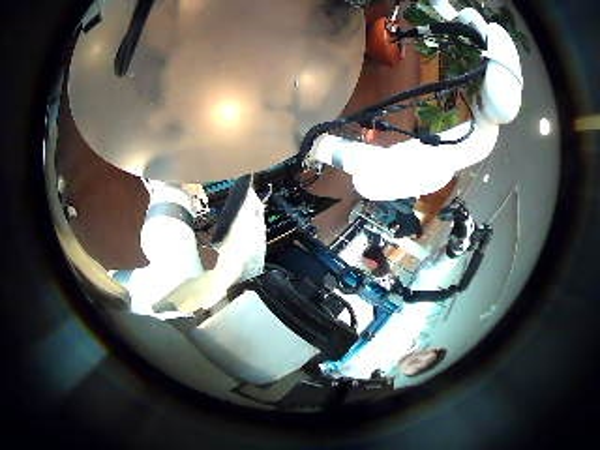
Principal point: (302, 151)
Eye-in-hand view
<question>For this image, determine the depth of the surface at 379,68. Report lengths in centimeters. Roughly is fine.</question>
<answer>roughly 191 cm</answer>
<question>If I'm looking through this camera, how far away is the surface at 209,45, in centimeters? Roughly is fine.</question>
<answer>roughly 18 cm</answer>
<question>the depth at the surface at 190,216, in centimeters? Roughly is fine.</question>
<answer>roughly 19 cm</answer>
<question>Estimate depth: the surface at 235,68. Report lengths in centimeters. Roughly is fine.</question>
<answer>roughly 22 cm</answer>
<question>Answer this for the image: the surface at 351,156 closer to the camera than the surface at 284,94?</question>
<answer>no</answer>
